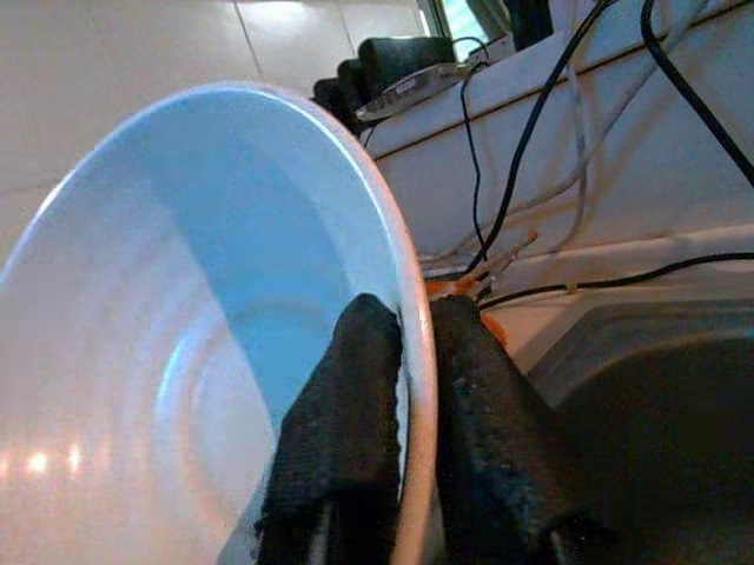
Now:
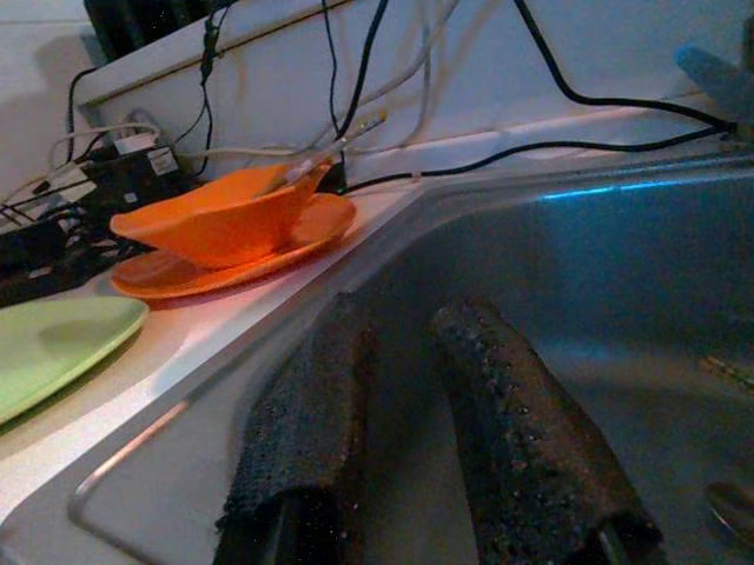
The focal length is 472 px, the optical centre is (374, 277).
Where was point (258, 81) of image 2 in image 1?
[402, 190]
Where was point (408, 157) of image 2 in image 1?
[561, 264]
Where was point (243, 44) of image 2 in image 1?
[388, 156]
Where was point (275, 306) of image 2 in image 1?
hidden
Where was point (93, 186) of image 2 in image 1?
hidden
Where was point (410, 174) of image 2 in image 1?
[564, 286]
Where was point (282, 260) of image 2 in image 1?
hidden
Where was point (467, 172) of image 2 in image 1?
[633, 285]
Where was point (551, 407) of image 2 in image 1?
on the gripper
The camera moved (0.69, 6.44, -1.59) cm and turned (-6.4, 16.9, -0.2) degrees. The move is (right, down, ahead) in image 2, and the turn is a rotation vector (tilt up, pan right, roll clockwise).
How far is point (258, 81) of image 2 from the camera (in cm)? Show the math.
In image 1: (402, 190)
Lens distortion: small
Without the rotation = (402, 190) rotated by (6.4, -16.9, 0.2) degrees = (260, 130)
Parallax in y = 130 - 81 = 49 px
Pixels from centre = 130 - 277 = -147 px
Depth = (focal length * move down - pixels from centre * move ahead) / parallax = (472 * 6.44 - (-147) * (-1.59)) / 49 = (3039.68 - 233.73) / 49 = 2805.95 / 49 = 57.3 cm
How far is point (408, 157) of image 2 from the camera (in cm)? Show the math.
In image 1: (561, 264)
Lens distortion: small
Without the rotation = (561, 264) rotated by (6.4, -16.9, 0.2) degrees = (414, 214)
Parallax in y = 214 - 157 = 57 px
Pixels from centre = 214 - 277 = -63 px
Depth = (focal length * move down - pixels from centre * move ahead) / parallax = (472 * 6.44 - (-63) * (-1.59)) / 57 = (3039.68 - 100.17) / 57 = 2939.51 / 57 = 51.6 cm
